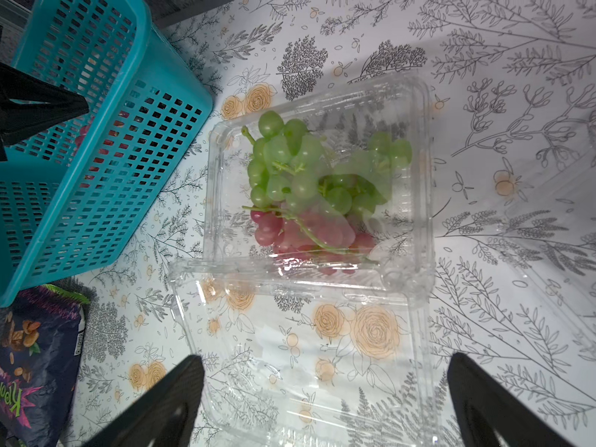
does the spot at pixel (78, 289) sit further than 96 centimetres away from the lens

No.

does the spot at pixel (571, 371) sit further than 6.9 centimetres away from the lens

Yes.

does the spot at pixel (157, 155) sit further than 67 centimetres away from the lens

No.

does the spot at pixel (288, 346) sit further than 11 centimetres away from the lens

Yes.

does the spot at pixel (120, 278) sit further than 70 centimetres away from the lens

No.

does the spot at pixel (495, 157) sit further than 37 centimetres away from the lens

No.

